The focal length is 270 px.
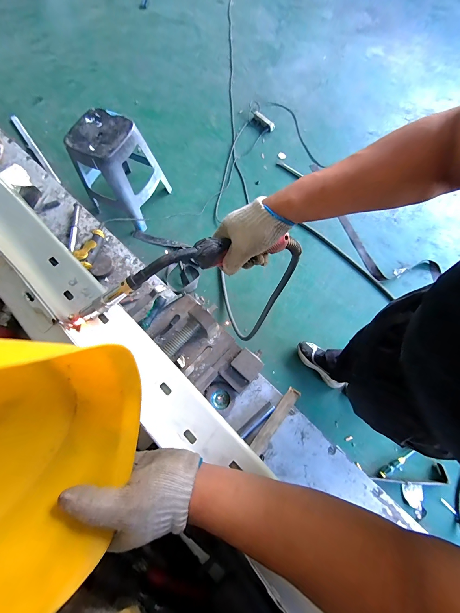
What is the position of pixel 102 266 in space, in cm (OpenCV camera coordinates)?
(-45.5, -14.3, 97.4)

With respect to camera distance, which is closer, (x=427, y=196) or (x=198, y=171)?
(x=427, y=196)

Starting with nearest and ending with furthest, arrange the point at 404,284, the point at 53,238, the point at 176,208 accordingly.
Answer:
the point at 53,238 < the point at 404,284 < the point at 176,208

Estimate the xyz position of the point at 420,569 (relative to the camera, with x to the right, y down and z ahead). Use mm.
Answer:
(171, 238, 246)

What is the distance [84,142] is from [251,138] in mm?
1057

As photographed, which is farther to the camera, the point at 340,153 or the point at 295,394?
the point at 340,153

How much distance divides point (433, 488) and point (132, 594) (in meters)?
1.42

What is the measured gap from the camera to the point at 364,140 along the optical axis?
6.192 ft

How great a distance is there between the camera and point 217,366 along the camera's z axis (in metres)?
0.82

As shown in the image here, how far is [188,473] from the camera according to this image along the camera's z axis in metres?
0.29

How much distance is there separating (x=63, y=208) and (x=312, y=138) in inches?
63.15

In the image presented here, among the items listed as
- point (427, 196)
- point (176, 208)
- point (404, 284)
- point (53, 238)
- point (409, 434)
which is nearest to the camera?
point (427, 196)

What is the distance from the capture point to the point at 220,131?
1.88 m

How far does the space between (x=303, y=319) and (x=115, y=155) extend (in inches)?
47.76

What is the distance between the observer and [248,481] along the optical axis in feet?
1.01

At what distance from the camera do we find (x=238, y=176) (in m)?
1.74

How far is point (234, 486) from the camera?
0.974 feet

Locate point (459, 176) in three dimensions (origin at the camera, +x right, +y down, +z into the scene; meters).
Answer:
(0.282, -0.160, 0.335)

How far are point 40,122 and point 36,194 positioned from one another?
1.89m

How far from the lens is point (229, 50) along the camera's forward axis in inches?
84.69

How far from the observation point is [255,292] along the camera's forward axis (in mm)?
1468

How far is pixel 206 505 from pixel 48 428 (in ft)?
0.61

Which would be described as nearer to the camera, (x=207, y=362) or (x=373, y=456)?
(x=207, y=362)
